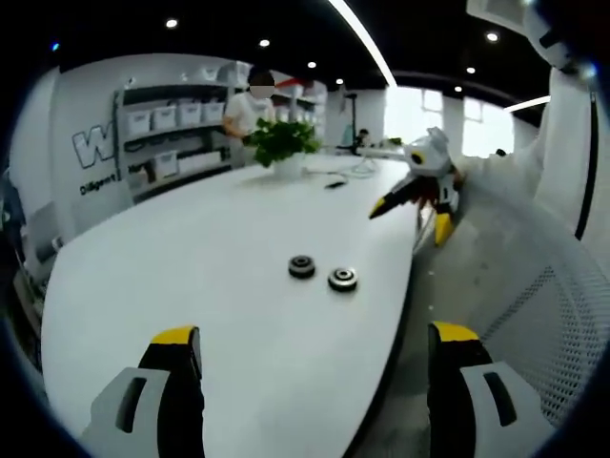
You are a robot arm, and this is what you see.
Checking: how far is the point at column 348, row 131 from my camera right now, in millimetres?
2005 millimetres.
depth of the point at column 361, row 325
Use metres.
0.227 metres.
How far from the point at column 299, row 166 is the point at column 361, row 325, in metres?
0.854 metres.
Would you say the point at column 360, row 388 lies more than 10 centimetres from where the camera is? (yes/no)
Yes.
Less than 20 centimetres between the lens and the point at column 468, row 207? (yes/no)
No.
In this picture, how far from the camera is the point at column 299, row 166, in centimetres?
94.8 centimetres.
